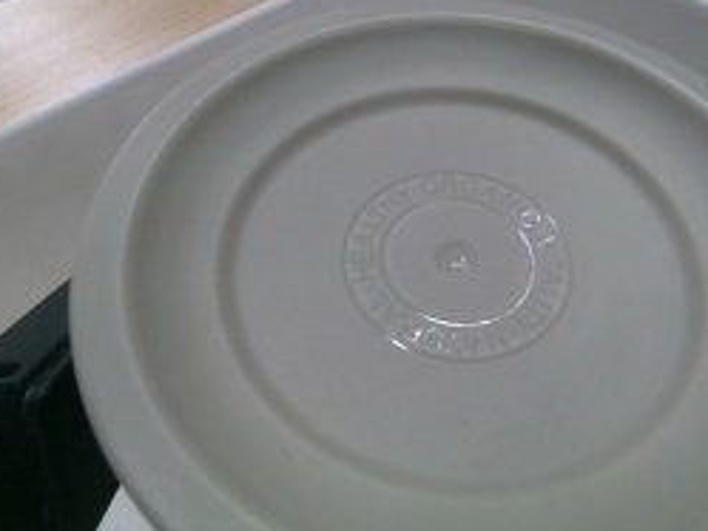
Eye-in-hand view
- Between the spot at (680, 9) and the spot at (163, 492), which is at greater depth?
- the spot at (680, 9)
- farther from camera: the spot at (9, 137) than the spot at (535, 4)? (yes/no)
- no
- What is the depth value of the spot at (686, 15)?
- 144 mm
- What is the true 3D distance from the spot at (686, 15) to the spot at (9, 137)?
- 156 mm
